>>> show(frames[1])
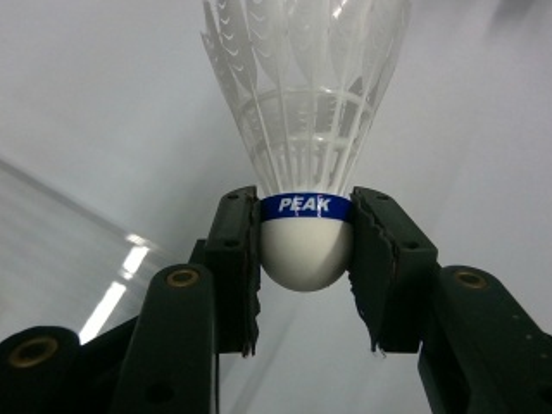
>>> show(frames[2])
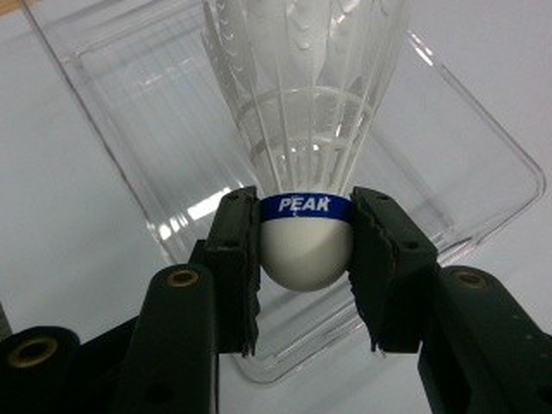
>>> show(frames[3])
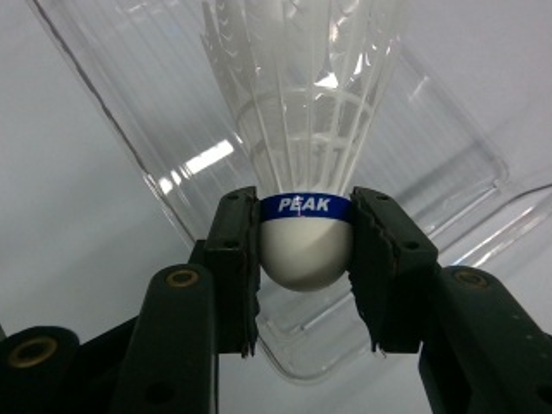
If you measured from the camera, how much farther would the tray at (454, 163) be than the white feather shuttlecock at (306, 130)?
Something like 110 millimetres.
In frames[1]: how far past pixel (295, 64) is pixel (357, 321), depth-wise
Roughly 132 millimetres farther from the camera.
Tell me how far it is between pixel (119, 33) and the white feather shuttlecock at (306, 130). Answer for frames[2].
About 247 millimetres apart.
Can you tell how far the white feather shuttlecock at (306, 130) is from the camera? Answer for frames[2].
The camera is 91 millimetres from the white feather shuttlecock at (306, 130).
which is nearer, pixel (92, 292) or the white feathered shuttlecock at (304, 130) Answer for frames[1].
the white feathered shuttlecock at (304, 130)
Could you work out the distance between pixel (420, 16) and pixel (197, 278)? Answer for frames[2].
It comes to 300 millimetres.
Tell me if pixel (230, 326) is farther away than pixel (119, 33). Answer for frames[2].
Nope.
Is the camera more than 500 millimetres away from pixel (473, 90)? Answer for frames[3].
Nope.
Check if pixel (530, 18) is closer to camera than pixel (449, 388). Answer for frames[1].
Nope.
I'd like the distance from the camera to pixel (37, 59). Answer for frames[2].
I'd estimate 265 millimetres.
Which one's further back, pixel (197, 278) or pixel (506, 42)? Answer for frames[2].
Looks like pixel (506, 42).
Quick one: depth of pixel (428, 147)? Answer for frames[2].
Around 254 millimetres.
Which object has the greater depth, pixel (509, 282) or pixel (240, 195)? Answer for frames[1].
My answer is pixel (509, 282).
